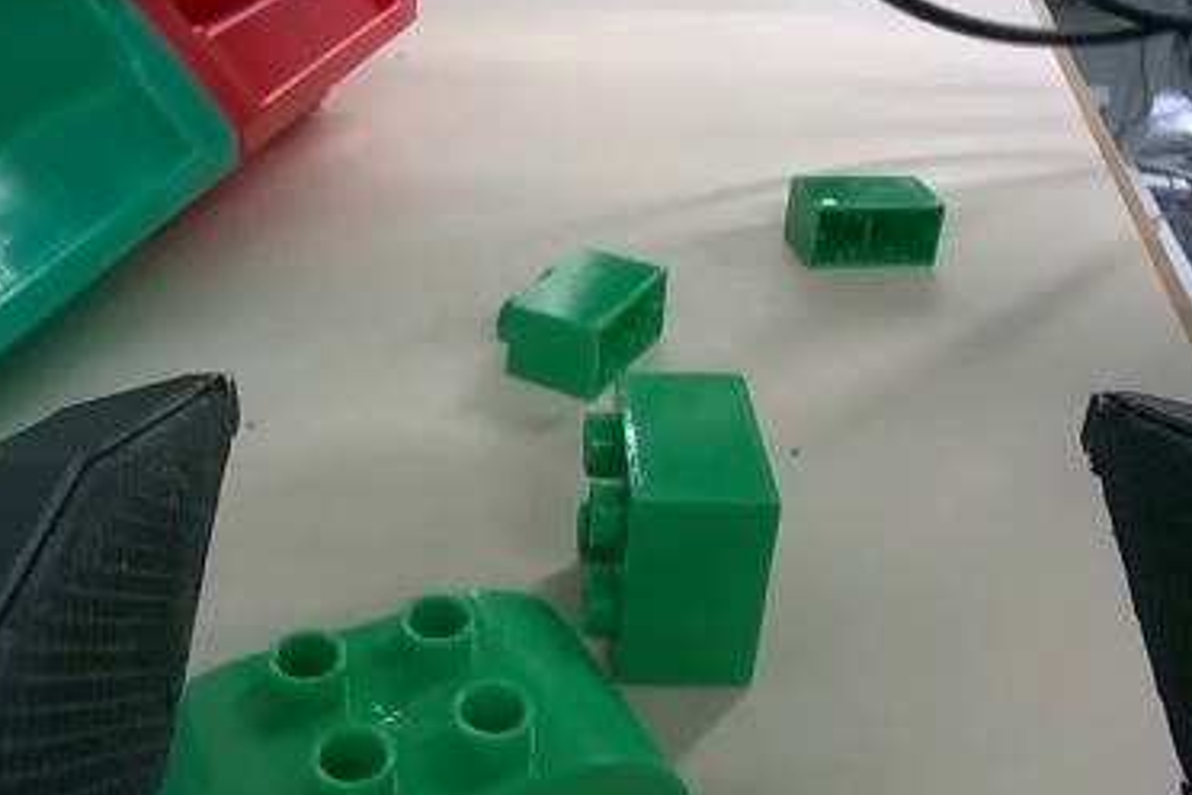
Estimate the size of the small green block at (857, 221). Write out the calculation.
True span ≈ 3.6 cm
Endpoints: (786, 221), (943, 221)
Apparent span = 943 - 786 = 157 px
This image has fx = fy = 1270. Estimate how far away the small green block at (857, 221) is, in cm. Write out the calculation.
Depth = focal length * true span / apparent span = 1270 * 3.6 / 157 = 29.1 cm
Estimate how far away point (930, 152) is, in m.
0.360
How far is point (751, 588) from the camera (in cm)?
16.6
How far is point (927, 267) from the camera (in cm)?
29.5
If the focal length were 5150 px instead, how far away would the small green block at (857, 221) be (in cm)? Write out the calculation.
Depth = focal length * true span / apparent span = 5150 * 3.6 / 157 = 118.1 cm
